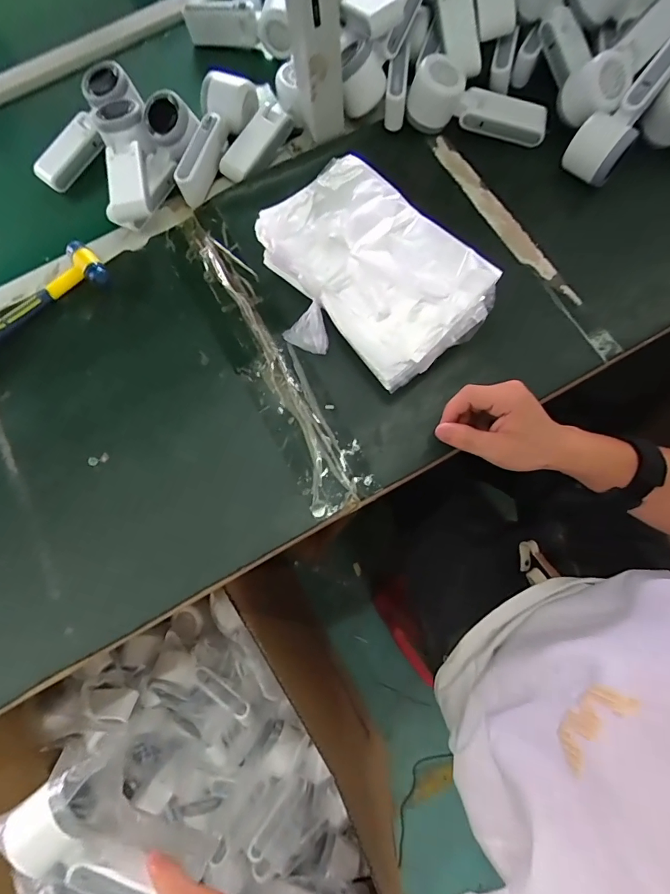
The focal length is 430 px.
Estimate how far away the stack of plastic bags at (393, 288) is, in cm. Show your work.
Endpoints: (261, 210), (442, 355)
Real span ≈ 24.8 cm
Apparent span = √((442 - 261)² + (355 - 210)²) = 232 px
Distance from the camera = focal length · real span / apparent span = 430 · 24.8 / 232 = 46.0 cm
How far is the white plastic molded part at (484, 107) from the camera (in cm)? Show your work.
Endpoints: (412, 81), (537, 146)
Real span ≈ 17.0 cm
Apparent span = √((537 - 412)² + (146 - 81)²) = 141 px
Distance from the camera = focal length · real span / apparent span = 430 · 17.0 / 141 = 51.8 cm
